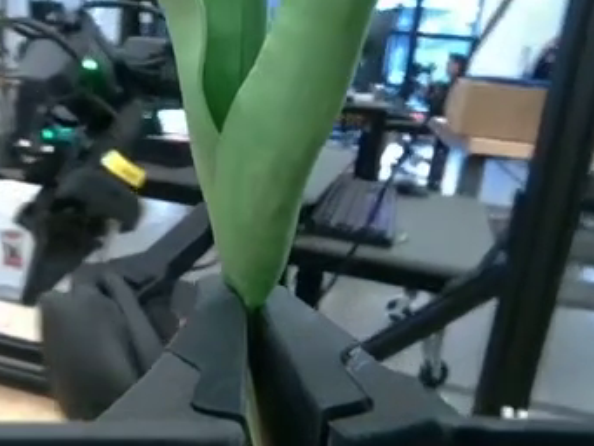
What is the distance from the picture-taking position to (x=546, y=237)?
47.6 cm

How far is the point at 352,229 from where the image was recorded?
1.20 metres

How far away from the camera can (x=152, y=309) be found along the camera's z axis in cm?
57.0

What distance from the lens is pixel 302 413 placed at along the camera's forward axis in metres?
0.07

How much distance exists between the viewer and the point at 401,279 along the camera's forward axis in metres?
1.12

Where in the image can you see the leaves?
[281,103]

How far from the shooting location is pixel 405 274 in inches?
44.13

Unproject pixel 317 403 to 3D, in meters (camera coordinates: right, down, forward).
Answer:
(0.002, 0.020, 0.065)

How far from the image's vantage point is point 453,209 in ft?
5.33

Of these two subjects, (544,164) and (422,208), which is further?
(422,208)

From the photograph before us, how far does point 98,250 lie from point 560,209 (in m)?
0.36

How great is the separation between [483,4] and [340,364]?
478.5 cm

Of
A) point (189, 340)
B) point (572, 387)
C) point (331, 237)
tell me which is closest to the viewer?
point (189, 340)

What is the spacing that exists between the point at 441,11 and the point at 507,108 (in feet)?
7.43

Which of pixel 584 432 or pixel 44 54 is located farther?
pixel 44 54

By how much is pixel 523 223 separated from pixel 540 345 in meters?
0.11

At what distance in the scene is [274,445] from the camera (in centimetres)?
8.8

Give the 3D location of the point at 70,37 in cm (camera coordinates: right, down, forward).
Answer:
(-18.7, -15.5, 44.2)
